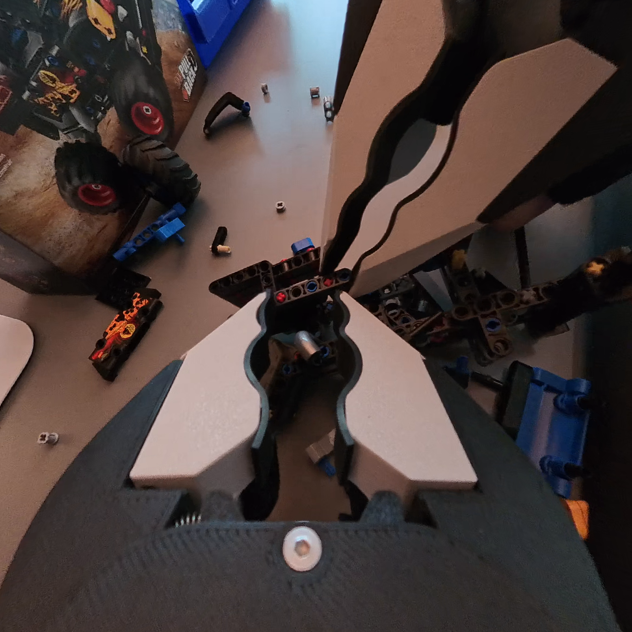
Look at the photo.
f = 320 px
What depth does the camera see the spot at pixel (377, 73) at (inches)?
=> Somewhere near 4.1 inches.
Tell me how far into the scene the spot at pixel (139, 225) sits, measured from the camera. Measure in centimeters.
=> Close to 26.2 centimeters.
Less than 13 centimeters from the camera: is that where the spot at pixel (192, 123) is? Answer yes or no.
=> no
